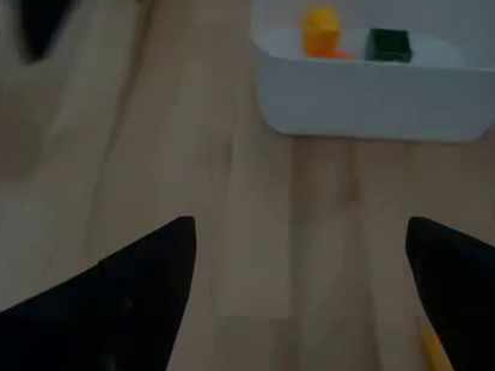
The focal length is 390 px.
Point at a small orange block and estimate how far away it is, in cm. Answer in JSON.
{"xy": [321, 24], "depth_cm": 30.6}
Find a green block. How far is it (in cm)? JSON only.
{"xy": [386, 41], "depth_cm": 31.3}
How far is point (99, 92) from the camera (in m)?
0.30
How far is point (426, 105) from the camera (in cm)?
24.7
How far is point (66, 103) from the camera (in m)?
0.30
